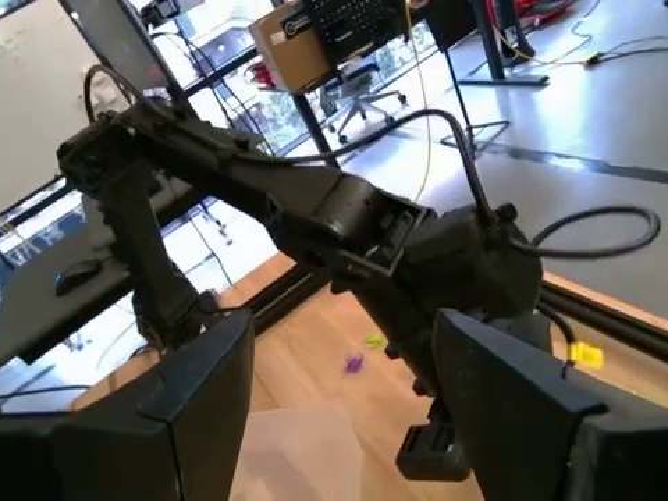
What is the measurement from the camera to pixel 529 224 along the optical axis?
6.467ft

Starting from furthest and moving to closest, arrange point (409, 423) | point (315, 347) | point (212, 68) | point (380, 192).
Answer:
1. point (212, 68)
2. point (315, 347)
3. point (409, 423)
4. point (380, 192)

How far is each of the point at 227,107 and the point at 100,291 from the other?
263.3 centimetres

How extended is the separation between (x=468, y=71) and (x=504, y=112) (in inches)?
33.94

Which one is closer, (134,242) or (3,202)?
(134,242)

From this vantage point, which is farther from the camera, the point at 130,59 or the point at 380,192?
the point at 130,59

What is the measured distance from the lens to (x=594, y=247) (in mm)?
1724

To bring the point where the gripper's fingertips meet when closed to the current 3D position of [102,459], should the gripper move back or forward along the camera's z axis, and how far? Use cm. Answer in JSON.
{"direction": "back", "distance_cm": 6.9}

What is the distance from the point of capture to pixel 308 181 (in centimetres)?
34.2

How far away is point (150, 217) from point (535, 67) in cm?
330.3

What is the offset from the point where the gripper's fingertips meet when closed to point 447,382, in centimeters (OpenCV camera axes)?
(2.0, 1.0, -1.2)

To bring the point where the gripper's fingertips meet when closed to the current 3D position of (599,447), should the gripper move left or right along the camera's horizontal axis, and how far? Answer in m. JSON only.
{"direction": "right", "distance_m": 0.028}

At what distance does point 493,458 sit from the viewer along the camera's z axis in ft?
0.27

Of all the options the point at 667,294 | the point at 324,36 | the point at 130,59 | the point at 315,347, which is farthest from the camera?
the point at 324,36

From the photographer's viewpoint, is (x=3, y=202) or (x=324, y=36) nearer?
(x=324, y=36)

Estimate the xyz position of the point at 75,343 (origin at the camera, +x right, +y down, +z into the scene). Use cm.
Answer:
(-171.3, 61.3, 287.4)

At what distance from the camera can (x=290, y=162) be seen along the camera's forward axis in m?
0.36

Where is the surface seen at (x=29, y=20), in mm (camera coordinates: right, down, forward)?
(-1746, -1321, 2458)

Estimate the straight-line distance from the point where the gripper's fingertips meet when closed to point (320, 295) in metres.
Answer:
0.60

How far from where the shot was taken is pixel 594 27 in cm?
323.3

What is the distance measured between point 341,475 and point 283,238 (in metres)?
0.27

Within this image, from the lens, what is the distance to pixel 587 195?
6.445 ft

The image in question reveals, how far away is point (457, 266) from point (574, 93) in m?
2.86

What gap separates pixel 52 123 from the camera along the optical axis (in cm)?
261.1

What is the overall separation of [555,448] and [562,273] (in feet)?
5.95

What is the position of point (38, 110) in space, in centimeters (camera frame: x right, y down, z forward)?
(-176.2, -83.2, 255.9)

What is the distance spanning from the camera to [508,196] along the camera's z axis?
7.179ft
